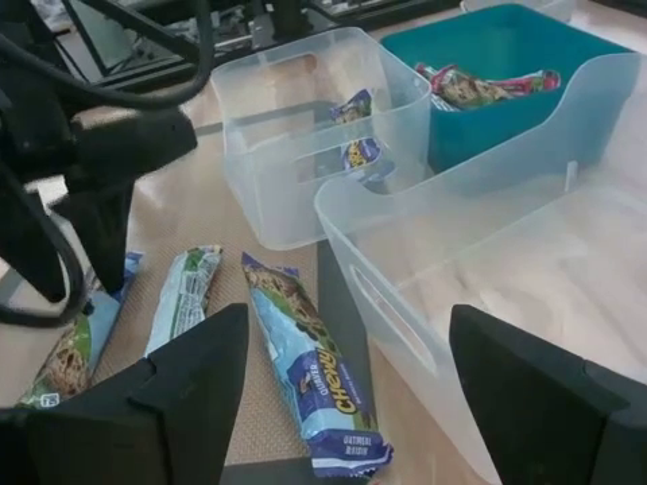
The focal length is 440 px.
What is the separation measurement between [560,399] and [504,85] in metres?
0.338

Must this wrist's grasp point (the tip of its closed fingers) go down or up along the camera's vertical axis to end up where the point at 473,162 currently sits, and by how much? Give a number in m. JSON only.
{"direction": "up", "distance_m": 0.063}

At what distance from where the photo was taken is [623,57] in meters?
0.243

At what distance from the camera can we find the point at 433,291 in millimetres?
246

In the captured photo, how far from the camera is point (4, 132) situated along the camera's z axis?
0.195m

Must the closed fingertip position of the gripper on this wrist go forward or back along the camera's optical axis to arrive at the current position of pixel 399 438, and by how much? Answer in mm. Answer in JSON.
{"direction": "forward", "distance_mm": 80}

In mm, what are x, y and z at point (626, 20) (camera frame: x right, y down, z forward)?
(330, -242, 488)

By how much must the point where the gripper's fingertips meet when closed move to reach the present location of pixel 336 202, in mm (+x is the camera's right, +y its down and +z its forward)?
(-1, -37, 96)

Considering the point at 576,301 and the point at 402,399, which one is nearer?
the point at 402,399

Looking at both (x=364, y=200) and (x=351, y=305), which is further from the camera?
(x=351, y=305)

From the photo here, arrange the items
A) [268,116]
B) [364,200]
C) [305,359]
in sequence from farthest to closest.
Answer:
[268,116] > [364,200] > [305,359]

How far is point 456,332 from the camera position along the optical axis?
0.342 feet

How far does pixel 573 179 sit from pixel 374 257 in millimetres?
142

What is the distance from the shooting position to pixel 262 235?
30.3cm

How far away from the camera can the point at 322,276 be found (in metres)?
0.275

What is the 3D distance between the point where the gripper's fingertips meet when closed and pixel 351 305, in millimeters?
145

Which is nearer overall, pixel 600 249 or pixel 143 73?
pixel 600 249

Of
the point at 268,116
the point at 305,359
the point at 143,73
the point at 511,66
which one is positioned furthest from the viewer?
the point at 143,73

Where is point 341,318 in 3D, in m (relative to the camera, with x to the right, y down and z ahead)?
(0.010, 0.043, 0.246)

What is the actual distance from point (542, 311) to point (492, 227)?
6.9cm

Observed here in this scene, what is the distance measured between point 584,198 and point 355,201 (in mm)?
164

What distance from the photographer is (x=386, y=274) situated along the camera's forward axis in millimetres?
263

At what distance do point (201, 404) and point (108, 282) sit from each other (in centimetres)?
21.5

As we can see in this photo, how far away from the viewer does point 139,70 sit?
2.264 feet

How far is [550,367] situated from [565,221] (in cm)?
22.7

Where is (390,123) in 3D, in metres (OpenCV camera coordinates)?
(0.039, -0.070, 0.260)

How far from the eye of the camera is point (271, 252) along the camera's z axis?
0.304 meters
